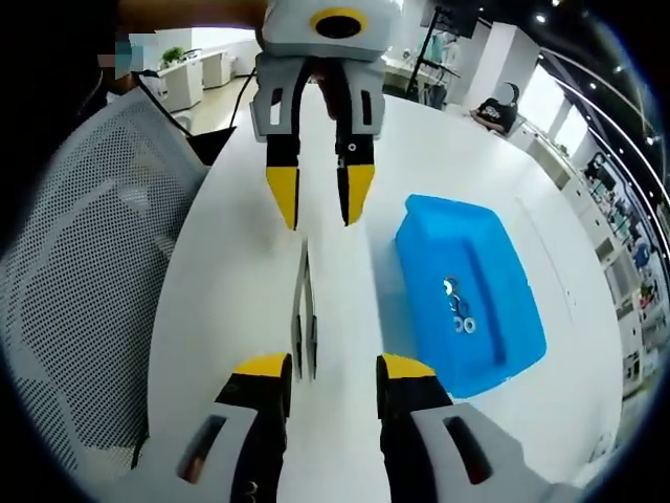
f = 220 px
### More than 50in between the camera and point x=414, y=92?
Yes

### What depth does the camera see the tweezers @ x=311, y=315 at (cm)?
16.7cm

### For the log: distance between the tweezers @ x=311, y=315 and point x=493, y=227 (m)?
0.210m

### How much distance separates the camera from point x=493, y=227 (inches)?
7.8in

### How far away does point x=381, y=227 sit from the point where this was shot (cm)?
22.9cm

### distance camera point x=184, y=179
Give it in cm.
21.6cm

